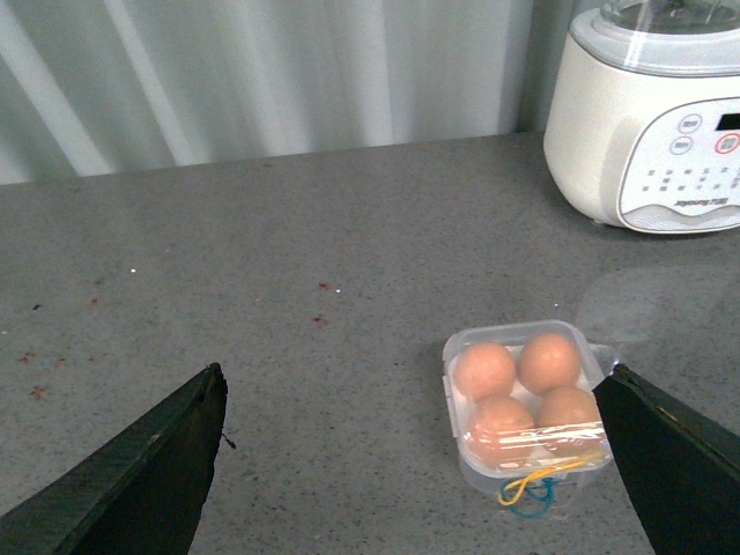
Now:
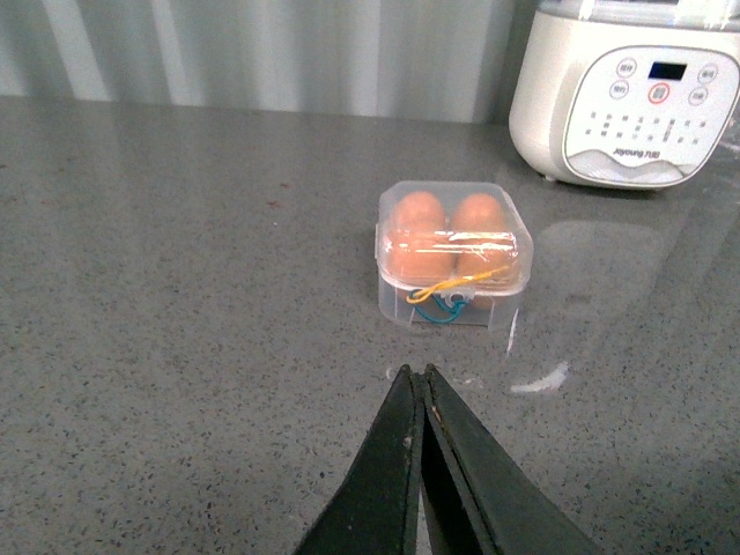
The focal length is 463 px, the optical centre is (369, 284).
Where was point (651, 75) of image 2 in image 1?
[719, 127]
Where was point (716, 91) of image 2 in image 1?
out of view
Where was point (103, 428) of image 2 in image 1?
out of view
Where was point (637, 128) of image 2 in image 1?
[702, 179]
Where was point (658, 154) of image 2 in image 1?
[725, 200]
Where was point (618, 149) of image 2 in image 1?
[679, 201]
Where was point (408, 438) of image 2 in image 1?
on the gripper
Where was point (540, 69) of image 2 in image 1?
[583, 116]
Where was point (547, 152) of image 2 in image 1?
[597, 204]
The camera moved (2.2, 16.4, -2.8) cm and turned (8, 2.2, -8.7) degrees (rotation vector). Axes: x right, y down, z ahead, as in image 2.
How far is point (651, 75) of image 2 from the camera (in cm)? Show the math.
Match in image 1: (719, 127)
Lens distortion: small
Corrected for the turn = (719, 127) rotated by (-8, -2.2, 8.7) degrees = (696, 249)
Parallax in y = 249 − 75 = 174 px
Pixels from centre = 249 − 284 = -35 px
Depth = (focal length × move down − pixels from centre × move ahead) ÷ parallax = (463 × 16.4 − (-35) × (-2.8)) ÷ 174 = (7593.2 − 98) ÷ 174 = 7495.2 ÷ 174 = 43.1 cm
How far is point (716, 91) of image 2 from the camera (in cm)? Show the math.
Match in image 1: out of view, so can't triangulate
Depth ≈ 43.1 cm
